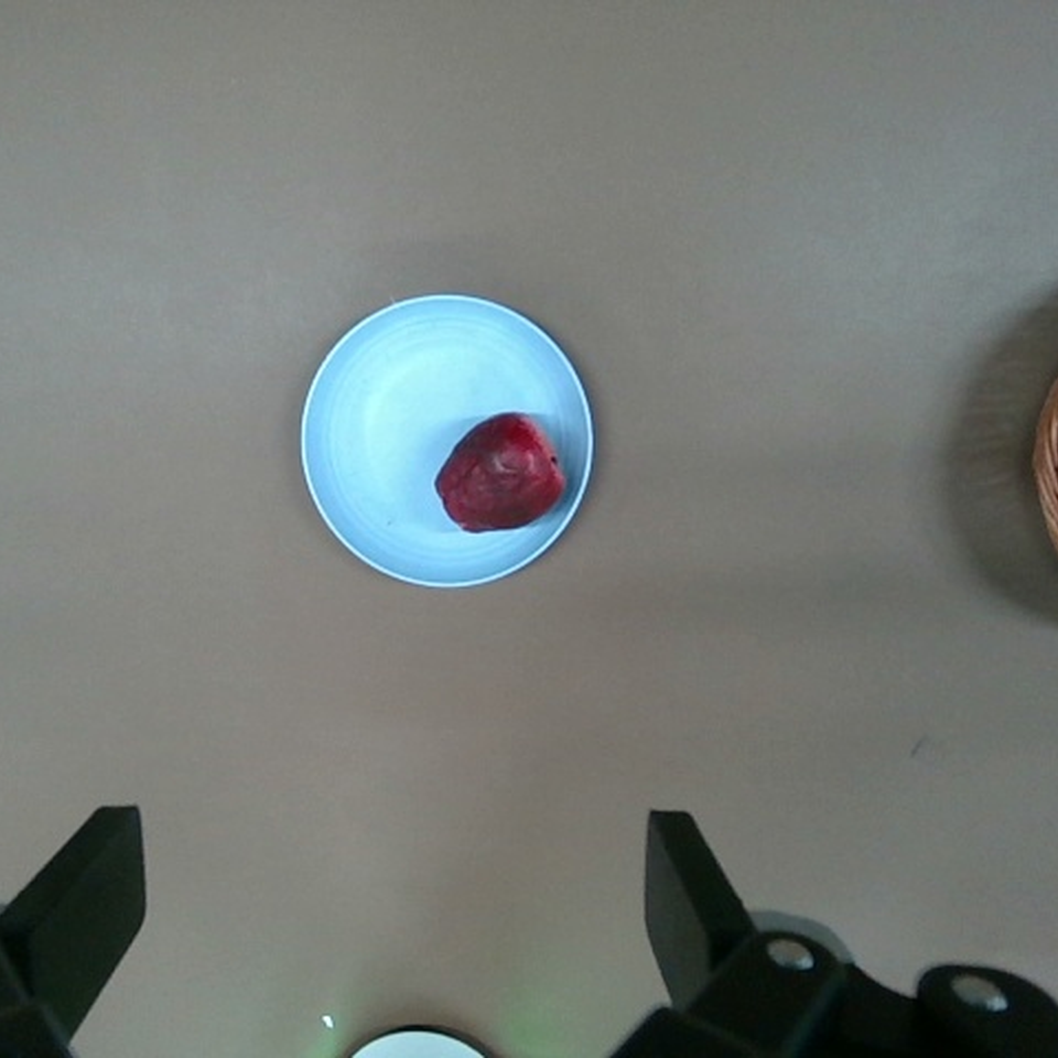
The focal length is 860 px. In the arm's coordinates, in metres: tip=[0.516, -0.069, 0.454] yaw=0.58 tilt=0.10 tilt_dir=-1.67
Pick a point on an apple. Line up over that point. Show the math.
Apple: pixel (499, 474)
Spot straight below the gripper: (471, 529)
Offset right in the picture ≈ 0.019 m
Offset up in the picture ≈ 0.038 m
Picture right, in the arm's axes = (cos(yaw), sin(yaw)) = (cos(0.58), sin(0.58)) = (0.836, 0.548)
Picture up, in the arm's axes = (-sin(yaw), cos(yaw)) = (-0.548, 0.836)
Move = offset right × picture right + offset up × picture up = 0.019 × (0.836, 0.548) + 0.038 × (-0.548, 0.836) = (-0.005, 0.042) m
Target = tip + move = (0.516, -0.069) + (-0.005, 0.042) = (0.511, -0.027) m
Distance to move = √((-0.005)² + 0.042²) = 0.042 m
Lined up before moving (within 0.02 m)? 0.042 ≥ 0.02, so no
